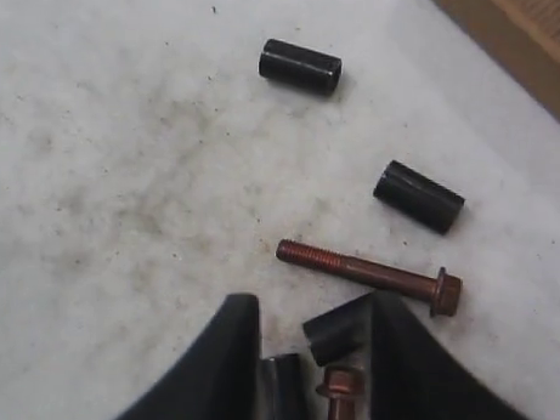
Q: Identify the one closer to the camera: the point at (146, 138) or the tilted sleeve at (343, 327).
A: The tilted sleeve at (343, 327).
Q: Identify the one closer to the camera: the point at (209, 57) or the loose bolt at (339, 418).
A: The loose bolt at (339, 418).
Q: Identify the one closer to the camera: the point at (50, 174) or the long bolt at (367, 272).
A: The long bolt at (367, 272).
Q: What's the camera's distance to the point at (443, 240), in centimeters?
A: 24.3 cm.
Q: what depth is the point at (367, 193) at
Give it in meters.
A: 0.251 m.
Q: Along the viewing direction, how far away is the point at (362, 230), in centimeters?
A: 24.8 cm.
